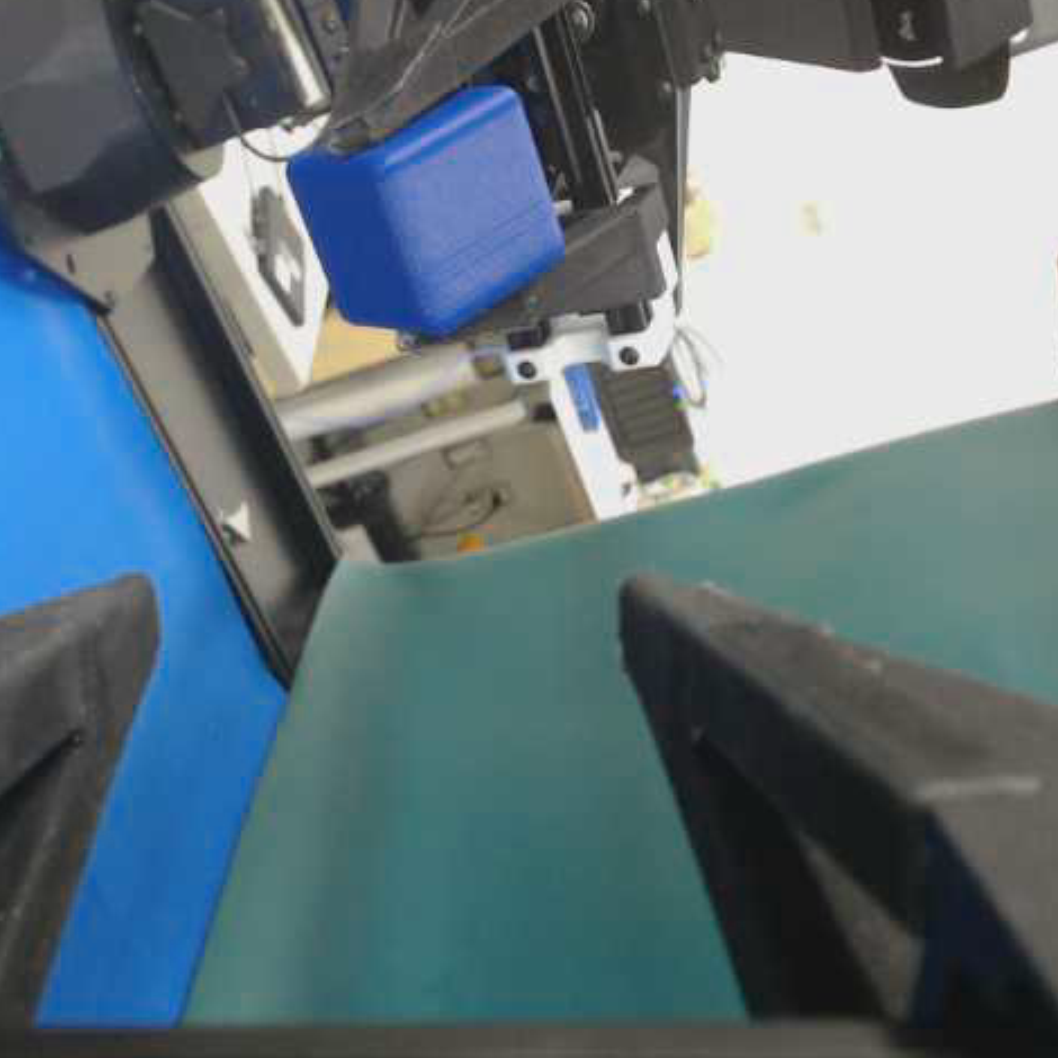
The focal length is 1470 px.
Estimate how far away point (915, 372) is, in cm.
273.4
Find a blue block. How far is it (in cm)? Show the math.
Pixel: (433, 221)
Opposite edges: (323, 262), (544, 178)
Apparent span = √((544 - 323)² + (262 - 178)²) = 236 px
True span ≈ 5.0 cm
Distance = focal length × true span / apparent span = 1470 × 5.0 / 236 = 31.1 cm
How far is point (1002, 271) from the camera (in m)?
2.67
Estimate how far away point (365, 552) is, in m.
3.04
